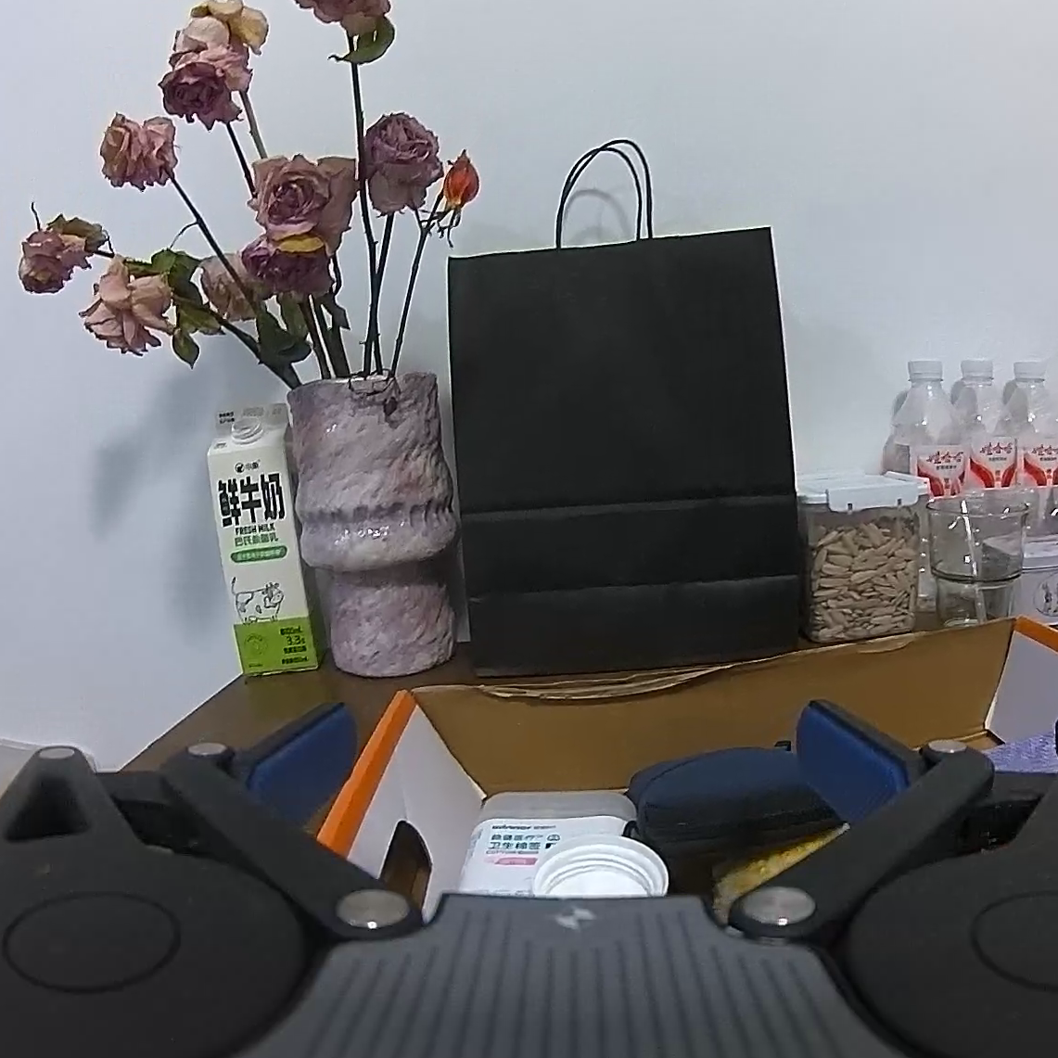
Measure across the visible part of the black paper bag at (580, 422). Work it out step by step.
Physical size ~ 25.4 cm
Edges: (454, 432), (787, 406)
Apparent size = sqrt((787 - 454)**2 + (432 - 406)**2) = 334 px
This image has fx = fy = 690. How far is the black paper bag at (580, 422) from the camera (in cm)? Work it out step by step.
Depth = focal length * physical size / apparent size = 690 * 25.4 / 334 = 52.5 cm
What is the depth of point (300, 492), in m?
0.536
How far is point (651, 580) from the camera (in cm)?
52.9
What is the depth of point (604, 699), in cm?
33.1
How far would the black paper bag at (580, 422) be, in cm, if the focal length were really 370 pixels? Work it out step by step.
Depth = focal length * physical size / apparent size = 370 * 25.4 / 334 = 28.1 cm
